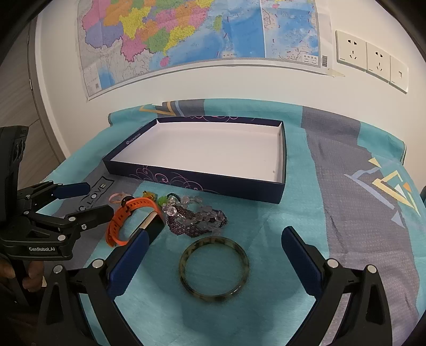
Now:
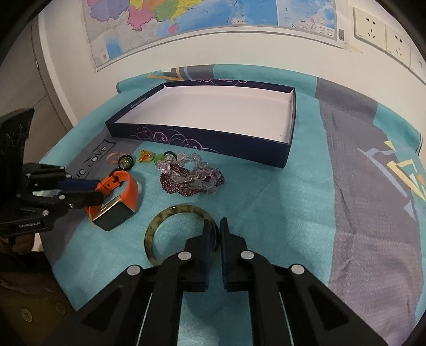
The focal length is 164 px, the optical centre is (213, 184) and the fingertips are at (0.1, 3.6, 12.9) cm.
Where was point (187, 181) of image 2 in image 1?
[194, 223]
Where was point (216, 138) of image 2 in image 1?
[216, 181]
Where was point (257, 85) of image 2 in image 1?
[247, 121]
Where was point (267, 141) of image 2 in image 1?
[264, 182]
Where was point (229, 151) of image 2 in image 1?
[229, 192]
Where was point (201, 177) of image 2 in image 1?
[205, 219]
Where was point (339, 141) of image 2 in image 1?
[327, 170]
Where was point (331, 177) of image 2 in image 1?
[321, 206]
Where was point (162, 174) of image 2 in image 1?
[168, 216]
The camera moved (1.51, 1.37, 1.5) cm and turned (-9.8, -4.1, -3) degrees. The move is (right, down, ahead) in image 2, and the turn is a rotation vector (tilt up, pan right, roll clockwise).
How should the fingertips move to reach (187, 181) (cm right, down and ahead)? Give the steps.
Same point in image 1: (194, 223)
Lens distortion: small
Without the rotation = (194, 223) rotated by (9.8, 4.1, 3) degrees = (205, 193)
Shift in x = 205 − 187 = 18 px
Pixels from centre = 205 − 213 = -8 px
Depth = (focal length × move right − pixels from centre × move ahead) / shift = (164 × 1.51 − (-8) × 1.5) / 18 = (247.64 − (-12)) / 18 = 259.64 / 18 = 14.4 cm
Right of the camera = (x − centre x) × depth / focal length = (187 − 213) × 14.4 / 164 = -2.3 cm
Down from the camera = (y − centre y) × depth / focal length = (181 − 184) × 14.4 / 164 = -0.3 cm
Offset = (right, down, depth) − fingertips = (-2.3, -0.3, 14.4) − (0.1, 3.6, 12.9) = (-2.4, -3.9, 1.5) cm
Between the fingers? no
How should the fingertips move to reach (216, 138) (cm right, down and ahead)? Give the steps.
Same point in image 1: (216, 181)
Lens distortion: too large to triangulate
Depth ≈ 16.6 cm
Right of the camera = (x − centre x) × depth / focal length = (216 − 213) × 16.6 / 164 = 0.3 cm
Down from the camera = (y − centre y) × depth / focal length = (138 − 184) × 16.6 / 164 = -4.7 cm
Offset = (right, down, depth) − fingertips = (0.3, -4.7, 16.6) − (0.1, 3.6, 12.9) = (0.2, -8.3, 3.7) cm
Between the fingers? no
